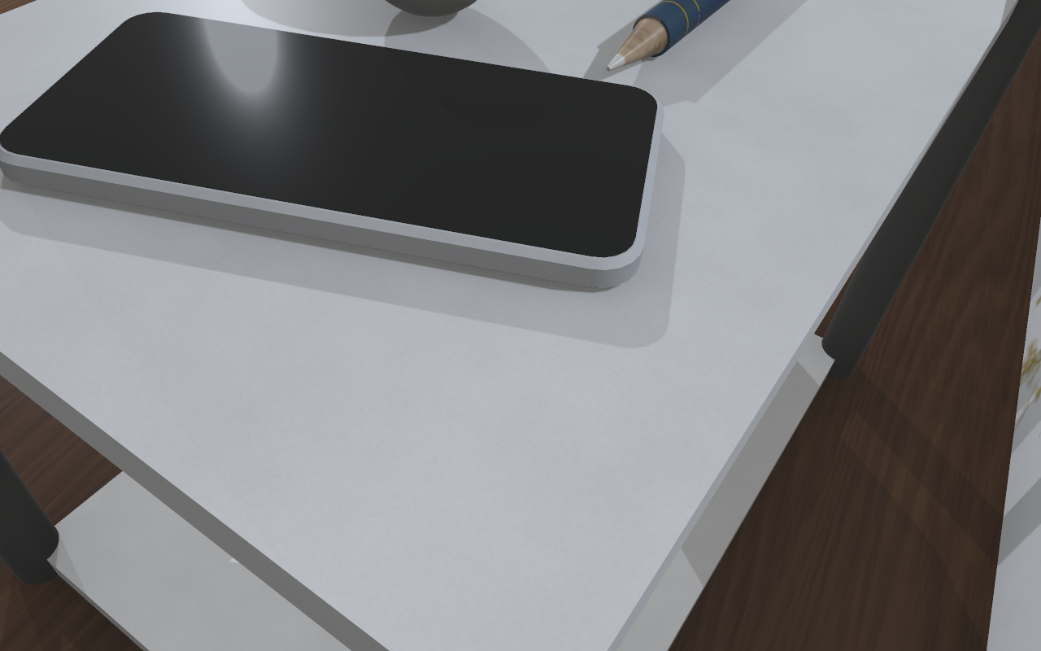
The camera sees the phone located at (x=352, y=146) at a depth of 18.5 cm.
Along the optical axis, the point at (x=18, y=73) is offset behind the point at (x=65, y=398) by 6.7 cm.
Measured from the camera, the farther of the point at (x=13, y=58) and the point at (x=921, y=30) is the point at (x=921, y=30).
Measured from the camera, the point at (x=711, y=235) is 18.3 cm away.
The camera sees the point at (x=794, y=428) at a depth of 39.3 cm.
